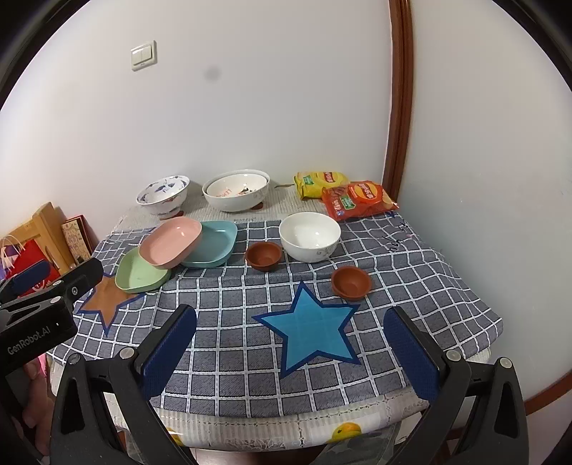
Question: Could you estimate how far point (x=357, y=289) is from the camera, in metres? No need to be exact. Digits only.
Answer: 0.38

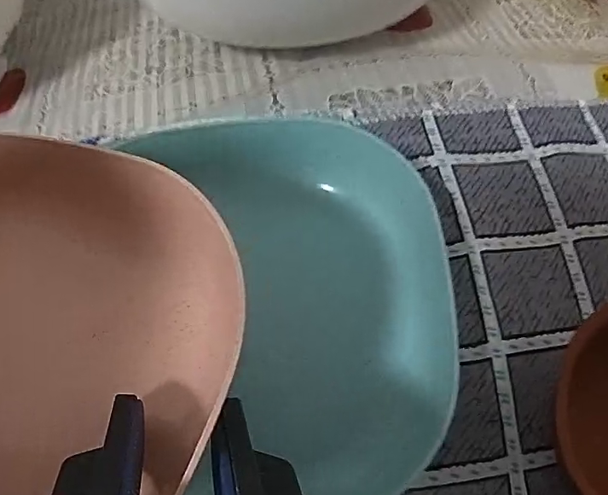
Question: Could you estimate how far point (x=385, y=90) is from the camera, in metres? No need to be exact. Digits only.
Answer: 0.23

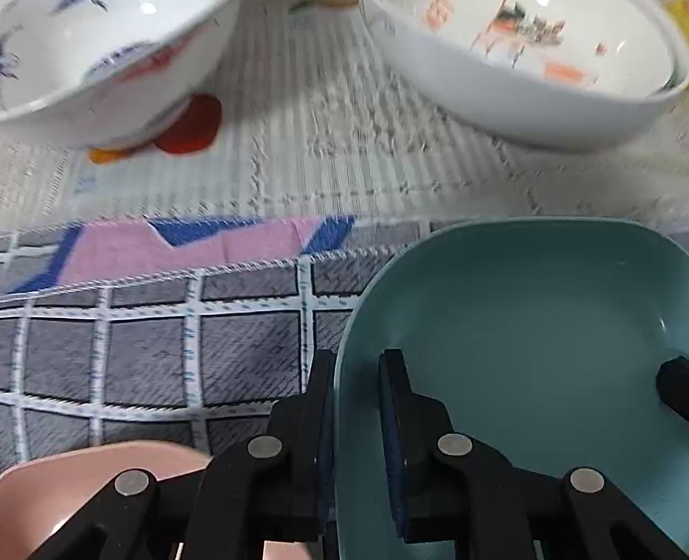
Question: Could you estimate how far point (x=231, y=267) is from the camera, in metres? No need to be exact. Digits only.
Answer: 0.16

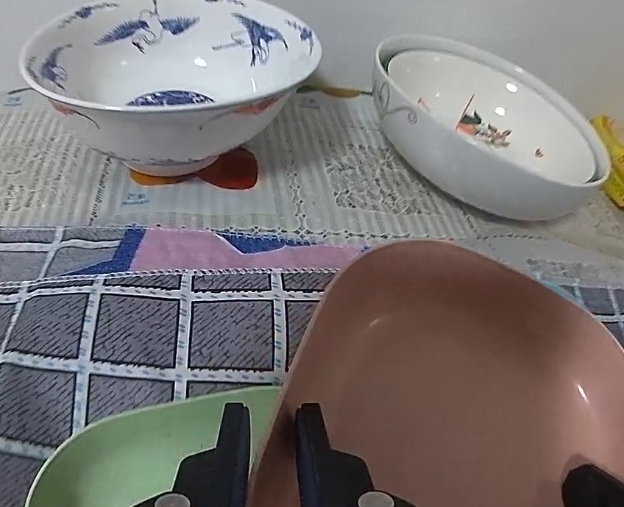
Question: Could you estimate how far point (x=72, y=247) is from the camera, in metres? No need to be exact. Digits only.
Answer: 0.22

